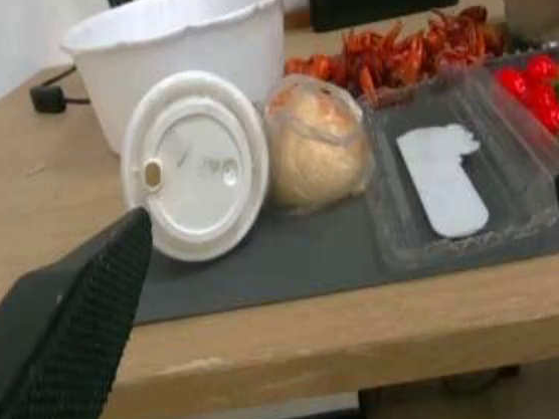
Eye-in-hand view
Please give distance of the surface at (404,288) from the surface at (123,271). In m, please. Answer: 0.198 m
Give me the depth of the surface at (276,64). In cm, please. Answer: The surface at (276,64) sits about 47.3 cm away.
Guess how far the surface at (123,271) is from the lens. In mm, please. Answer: Around 100 mm.
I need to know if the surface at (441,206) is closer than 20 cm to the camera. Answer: nope
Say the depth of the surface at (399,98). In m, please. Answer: It's roughly 0.432 m from the lens.
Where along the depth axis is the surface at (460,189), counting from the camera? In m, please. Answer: It's 0.324 m away.
